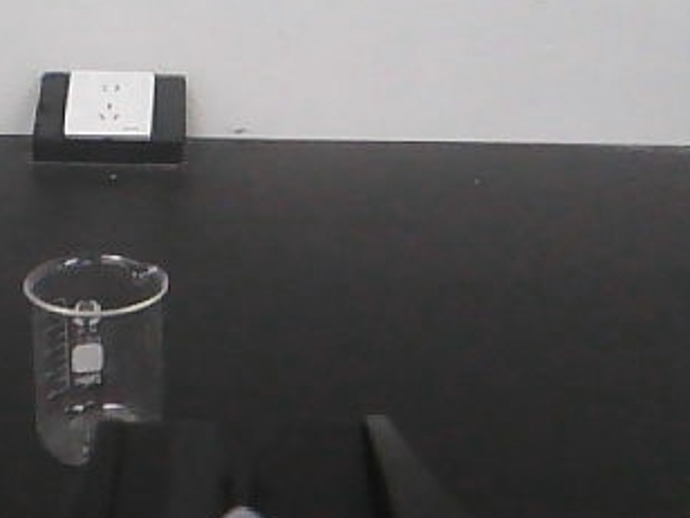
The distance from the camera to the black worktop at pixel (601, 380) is 693 mm.
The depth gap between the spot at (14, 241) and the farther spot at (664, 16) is 283 mm.
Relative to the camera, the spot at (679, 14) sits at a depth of 1123 mm.
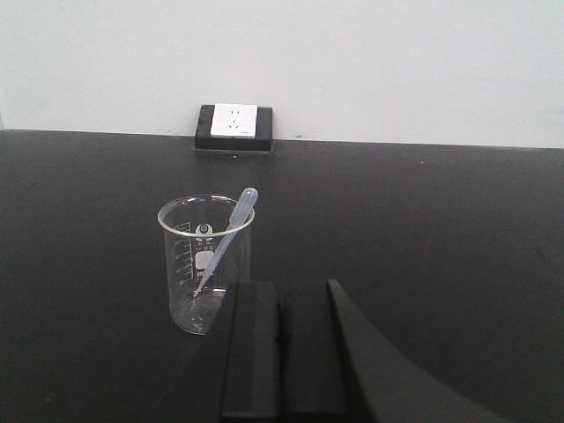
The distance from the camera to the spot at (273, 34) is 815 mm.
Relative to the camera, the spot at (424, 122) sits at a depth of 878 mm.
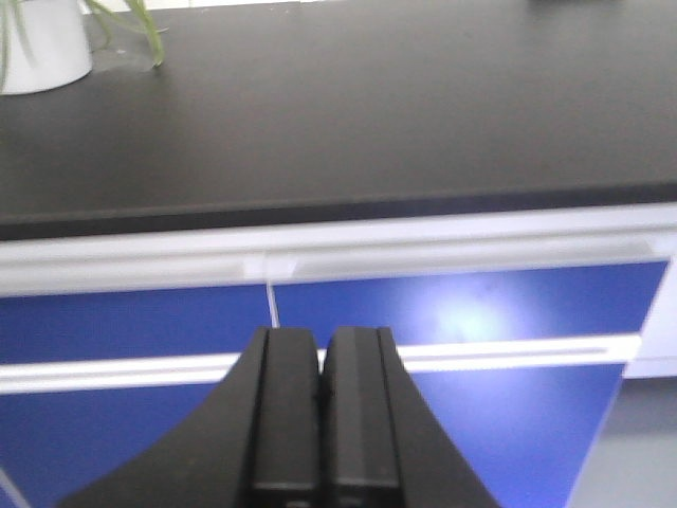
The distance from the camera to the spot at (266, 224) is 419 mm.
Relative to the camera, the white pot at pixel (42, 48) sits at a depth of 599 mm.
